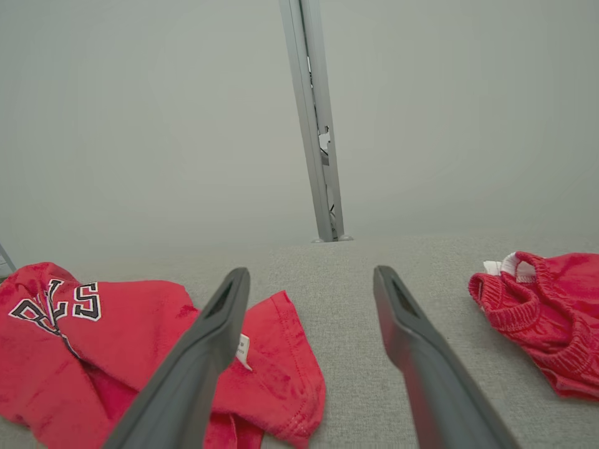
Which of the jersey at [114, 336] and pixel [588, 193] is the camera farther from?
pixel [588, 193]

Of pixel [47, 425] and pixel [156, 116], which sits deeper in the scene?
pixel [156, 116]

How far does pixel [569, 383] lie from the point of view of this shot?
6.7 inches

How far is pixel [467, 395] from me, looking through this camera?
2.3 inches

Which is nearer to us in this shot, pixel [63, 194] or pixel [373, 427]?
pixel [373, 427]

